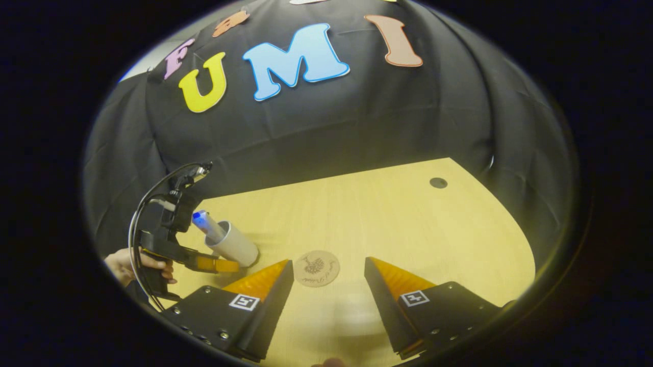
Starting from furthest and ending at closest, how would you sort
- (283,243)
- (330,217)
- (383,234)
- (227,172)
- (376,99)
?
(227,172) → (376,99) → (330,217) → (283,243) → (383,234)

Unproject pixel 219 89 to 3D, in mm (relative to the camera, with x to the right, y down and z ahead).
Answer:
(-457, -477, 457)

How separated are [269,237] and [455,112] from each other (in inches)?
29.61

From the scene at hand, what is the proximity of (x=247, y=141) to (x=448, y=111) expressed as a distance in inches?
31.12

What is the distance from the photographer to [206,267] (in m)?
0.181

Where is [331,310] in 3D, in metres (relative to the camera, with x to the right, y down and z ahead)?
(0.007, 0.215, 0.186)

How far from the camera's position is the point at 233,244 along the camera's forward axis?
10.07 inches

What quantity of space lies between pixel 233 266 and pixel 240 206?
0.336m

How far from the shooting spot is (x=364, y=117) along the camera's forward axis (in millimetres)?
475

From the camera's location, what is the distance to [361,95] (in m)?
0.428

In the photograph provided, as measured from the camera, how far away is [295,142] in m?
0.569

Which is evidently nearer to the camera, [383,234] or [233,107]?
[383,234]

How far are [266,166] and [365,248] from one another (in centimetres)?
53.9

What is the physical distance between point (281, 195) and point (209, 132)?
0.502m

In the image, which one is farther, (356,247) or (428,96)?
(428,96)

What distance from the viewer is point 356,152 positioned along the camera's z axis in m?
0.553

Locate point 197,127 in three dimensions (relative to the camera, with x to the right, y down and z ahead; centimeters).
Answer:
(-61.7, -32.8, 54.6)

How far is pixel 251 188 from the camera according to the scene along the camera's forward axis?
722 mm

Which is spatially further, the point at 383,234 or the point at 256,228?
the point at 256,228

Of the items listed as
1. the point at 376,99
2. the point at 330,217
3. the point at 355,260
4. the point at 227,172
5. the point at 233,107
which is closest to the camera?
the point at 355,260

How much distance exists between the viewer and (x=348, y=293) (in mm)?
210

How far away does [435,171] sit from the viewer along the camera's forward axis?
17.29 inches

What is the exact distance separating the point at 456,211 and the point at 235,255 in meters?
0.481
